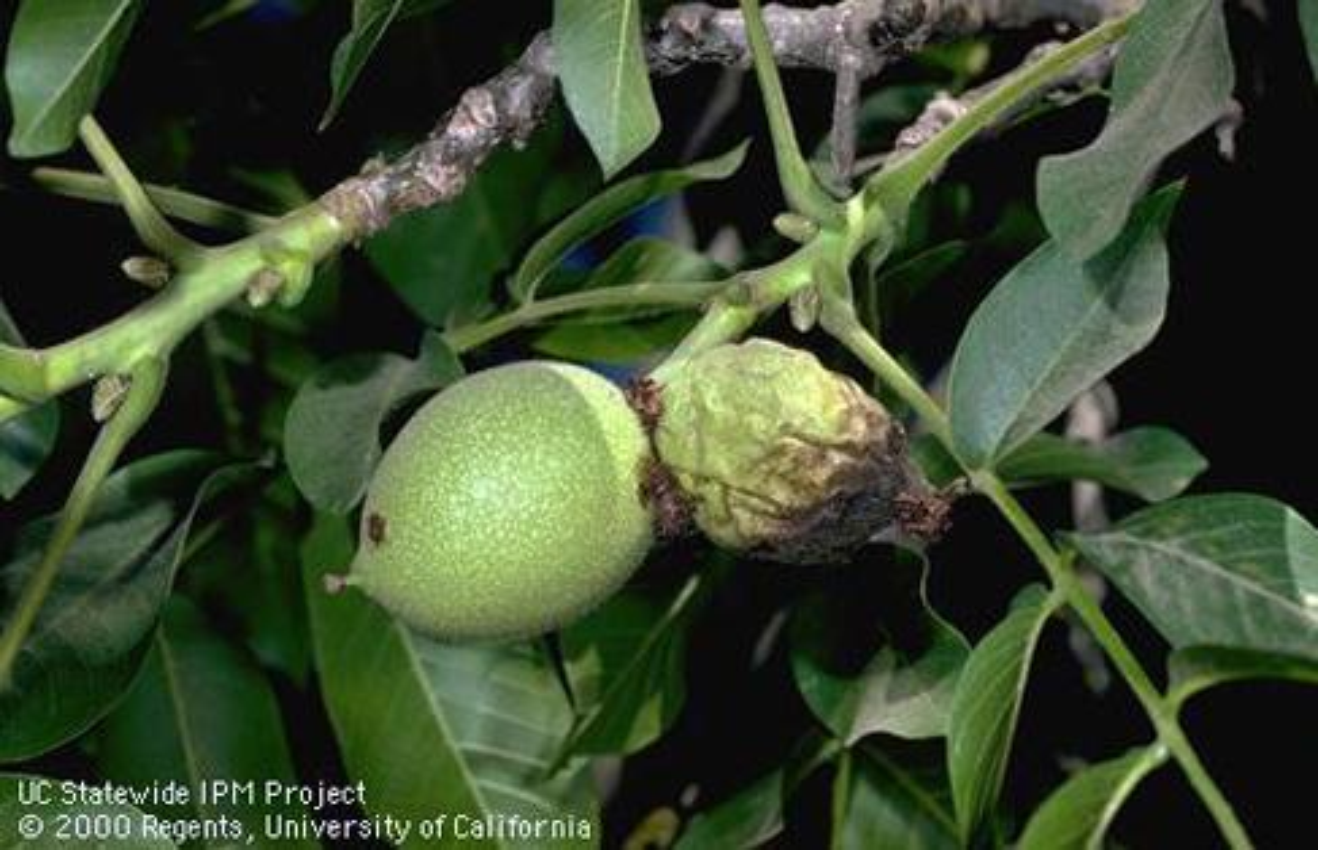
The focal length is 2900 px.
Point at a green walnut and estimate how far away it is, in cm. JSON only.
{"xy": [507, 504], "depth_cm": 42.3}
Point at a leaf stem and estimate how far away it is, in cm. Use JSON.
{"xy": [983, 117], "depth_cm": 44.8}
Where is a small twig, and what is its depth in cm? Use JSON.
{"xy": [158, 196], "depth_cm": 45.2}
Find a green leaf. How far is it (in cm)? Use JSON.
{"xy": [1056, 334], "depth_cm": 43.3}
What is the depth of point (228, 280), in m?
0.431
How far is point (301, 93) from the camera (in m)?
0.593
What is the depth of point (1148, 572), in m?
0.422
